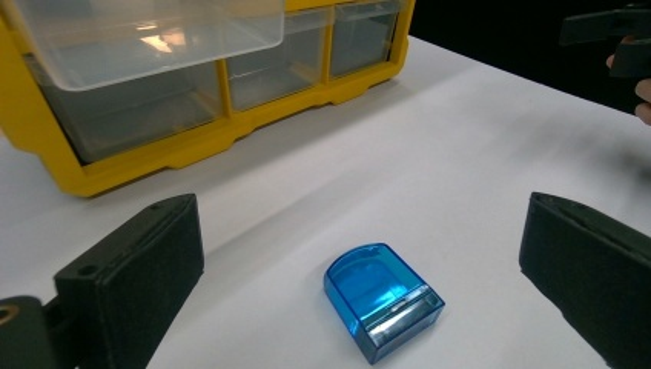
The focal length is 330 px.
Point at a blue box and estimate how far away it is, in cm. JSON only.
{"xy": [383, 300], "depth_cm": 18.7}
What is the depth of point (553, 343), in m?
0.196
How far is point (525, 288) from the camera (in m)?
0.224
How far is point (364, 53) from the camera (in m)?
0.401
